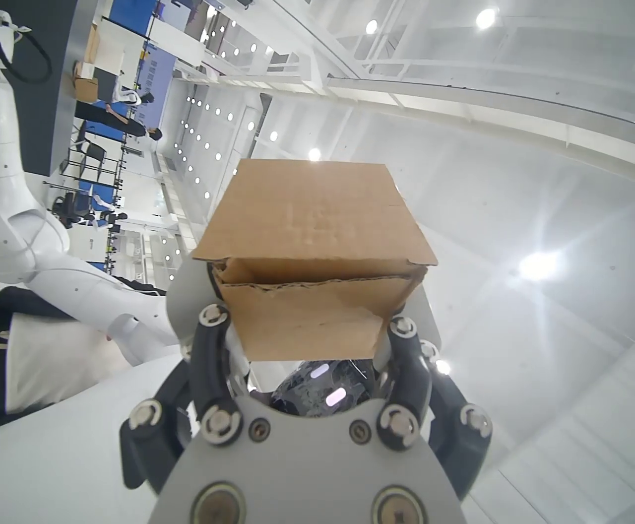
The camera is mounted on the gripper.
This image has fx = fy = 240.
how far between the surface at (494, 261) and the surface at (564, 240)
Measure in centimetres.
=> 142 cm.
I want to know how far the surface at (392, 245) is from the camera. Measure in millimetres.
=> 90 mm.
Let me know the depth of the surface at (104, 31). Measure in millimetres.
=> 4614 mm.
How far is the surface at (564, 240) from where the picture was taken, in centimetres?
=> 465 cm.
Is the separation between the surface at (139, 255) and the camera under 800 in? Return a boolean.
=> True
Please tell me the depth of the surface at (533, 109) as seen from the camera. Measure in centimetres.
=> 404 cm.
